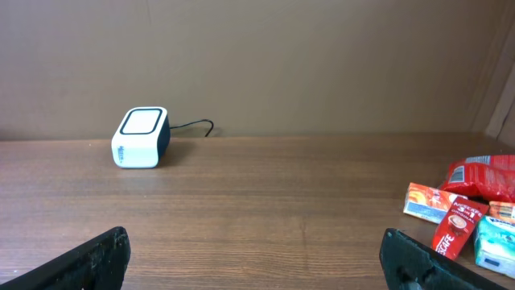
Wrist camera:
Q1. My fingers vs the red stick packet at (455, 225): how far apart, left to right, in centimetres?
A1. From here, 24.4 centimetres to the right.

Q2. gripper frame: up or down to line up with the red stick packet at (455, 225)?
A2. You'd move down.

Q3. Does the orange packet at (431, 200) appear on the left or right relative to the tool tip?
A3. Pretty sure it's right.

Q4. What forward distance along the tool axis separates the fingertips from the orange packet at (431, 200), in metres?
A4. Close to 0.225 metres.

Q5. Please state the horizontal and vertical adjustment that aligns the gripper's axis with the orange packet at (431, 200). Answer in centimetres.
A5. Shift 24.4 centimetres to the right and 15.0 centimetres down.

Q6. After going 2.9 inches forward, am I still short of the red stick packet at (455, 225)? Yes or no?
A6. Yes

